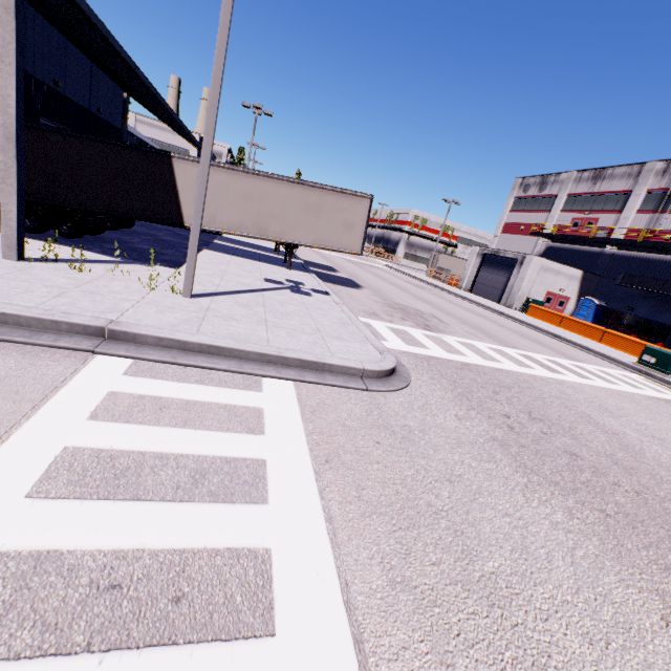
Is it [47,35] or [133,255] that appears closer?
[133,255]

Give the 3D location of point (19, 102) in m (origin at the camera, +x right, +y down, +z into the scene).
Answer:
(-5.75, -4.24, 6.10)

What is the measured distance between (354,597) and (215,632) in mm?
1001

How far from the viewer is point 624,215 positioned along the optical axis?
30047mm

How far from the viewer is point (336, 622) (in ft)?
7.64

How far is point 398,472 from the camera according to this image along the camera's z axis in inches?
161

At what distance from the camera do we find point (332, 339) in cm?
758

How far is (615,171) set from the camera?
3166 centimetres

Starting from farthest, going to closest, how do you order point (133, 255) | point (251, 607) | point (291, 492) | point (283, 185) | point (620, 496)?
point (283, 185), point (133, 255), point (620, 496), point (291, 492), point (251, 607)

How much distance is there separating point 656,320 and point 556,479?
31.2 m

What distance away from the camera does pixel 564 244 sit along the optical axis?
3541 centimetres

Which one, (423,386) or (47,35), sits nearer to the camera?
(423,386)

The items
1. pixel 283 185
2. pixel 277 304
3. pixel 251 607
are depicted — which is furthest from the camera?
pixel 283 185

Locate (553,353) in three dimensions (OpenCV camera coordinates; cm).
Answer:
(985, 83, 1520)

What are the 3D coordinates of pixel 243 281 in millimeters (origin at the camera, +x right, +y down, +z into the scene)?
(-2989, -1759, 10930)

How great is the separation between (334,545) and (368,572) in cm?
34

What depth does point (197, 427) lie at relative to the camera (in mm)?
3891

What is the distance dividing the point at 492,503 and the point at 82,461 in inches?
171

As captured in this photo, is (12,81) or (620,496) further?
(12,81)

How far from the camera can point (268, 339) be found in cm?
649

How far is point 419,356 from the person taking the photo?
9047mm

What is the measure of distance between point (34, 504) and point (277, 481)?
1.92 m

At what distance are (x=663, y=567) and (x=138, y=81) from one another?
17250 millimetres
